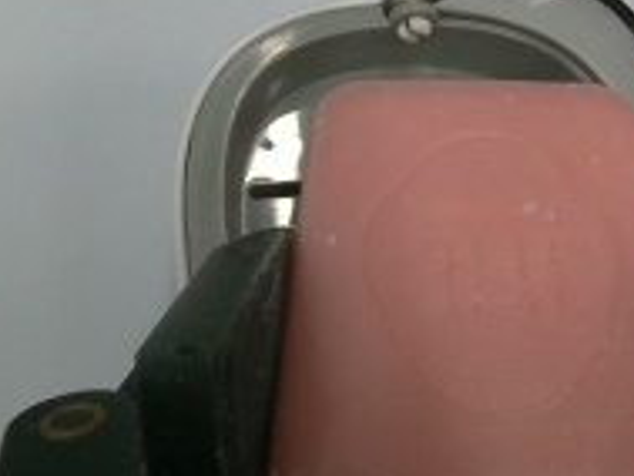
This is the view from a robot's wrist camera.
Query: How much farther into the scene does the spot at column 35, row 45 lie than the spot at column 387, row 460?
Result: 0.113 metres
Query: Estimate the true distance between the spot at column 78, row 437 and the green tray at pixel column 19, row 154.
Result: I don't see the green tray anywhere in the frame.
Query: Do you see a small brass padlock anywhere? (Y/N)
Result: N
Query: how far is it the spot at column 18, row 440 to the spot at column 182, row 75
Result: 0.132 metres
